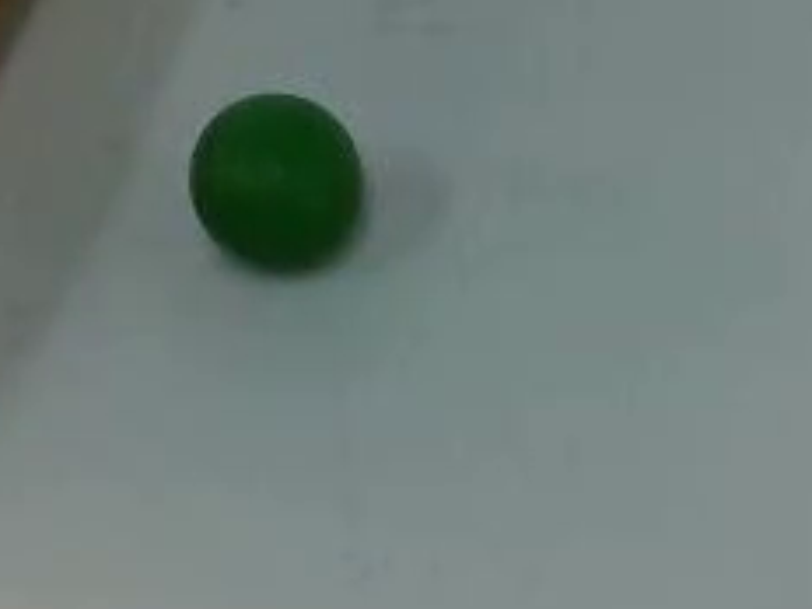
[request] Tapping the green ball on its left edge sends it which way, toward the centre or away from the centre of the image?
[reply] Toward the centre.
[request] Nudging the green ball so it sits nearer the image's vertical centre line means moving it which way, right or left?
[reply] Right.
